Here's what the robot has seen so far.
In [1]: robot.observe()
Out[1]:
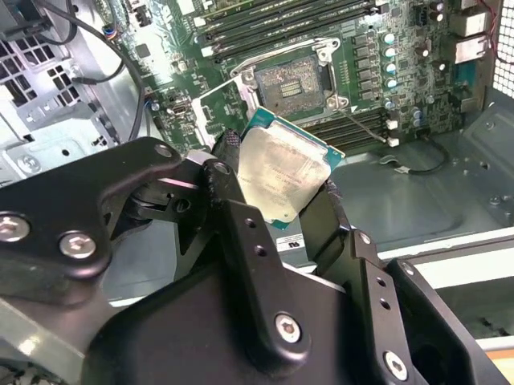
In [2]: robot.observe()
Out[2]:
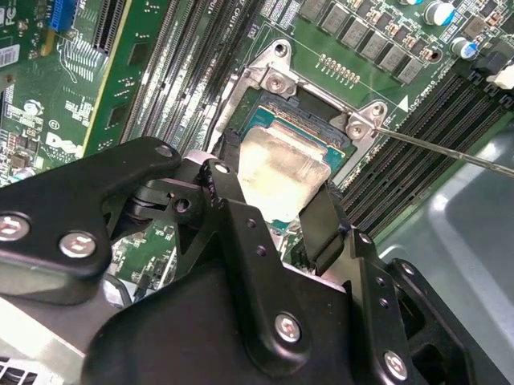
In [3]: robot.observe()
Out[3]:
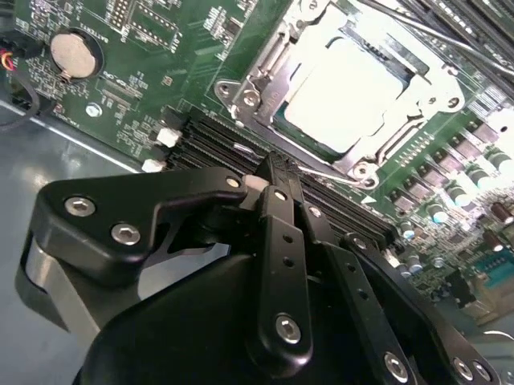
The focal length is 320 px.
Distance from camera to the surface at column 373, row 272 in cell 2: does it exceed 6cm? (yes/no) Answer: yes
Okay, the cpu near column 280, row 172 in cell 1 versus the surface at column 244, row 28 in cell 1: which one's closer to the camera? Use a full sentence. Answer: Of the surface at column 244, row 28 in cell 1 and the cpu near column 280, row 172 in cell 1, the one nearer the lens is the cpu near column 280, row 172 in cell 1.
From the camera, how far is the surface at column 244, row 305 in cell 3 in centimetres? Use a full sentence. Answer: The camera is separated from the surface at column 244, row 305 in cell 3 by 7.2cm.
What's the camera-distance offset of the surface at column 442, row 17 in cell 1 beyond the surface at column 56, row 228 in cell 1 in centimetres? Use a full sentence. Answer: Taking the surface at column 56, row 228 in cell 1 as the reference, the surface at column 442, row 17 in cell 1 is farther away by 20.7cm.
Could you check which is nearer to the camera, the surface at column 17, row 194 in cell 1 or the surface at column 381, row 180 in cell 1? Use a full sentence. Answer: In the comparison between the surface at column 17, row 194 in cell 1 and the surface at column 381, row 180 in cell 1, the closer to the camera is the surface at column 17, row 194 in cell 1.
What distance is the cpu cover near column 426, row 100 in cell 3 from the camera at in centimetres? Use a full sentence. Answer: The z-distance from the camera to the cpu cover near column 426, row 100 in cell 3 is 14.6cm.
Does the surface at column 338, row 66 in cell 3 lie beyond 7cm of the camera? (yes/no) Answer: yes
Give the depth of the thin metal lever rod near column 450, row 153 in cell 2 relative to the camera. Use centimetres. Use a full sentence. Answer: The distance between the lens and the thin metal lever rod near column 450, row 153 in cell 2 is 11.4cm.
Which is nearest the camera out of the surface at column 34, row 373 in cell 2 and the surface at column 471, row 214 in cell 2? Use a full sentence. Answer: Of the surface at column 471, row 214 in cell 2 and the surface at column 34, row 373 in cell 2, the one nearer the lens is the surface at column 471, row 214 in cell 2.
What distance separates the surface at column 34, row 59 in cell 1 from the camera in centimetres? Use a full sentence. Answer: The surface at column 34, row 59 in cell 1 sits 27.1cm from the camera.
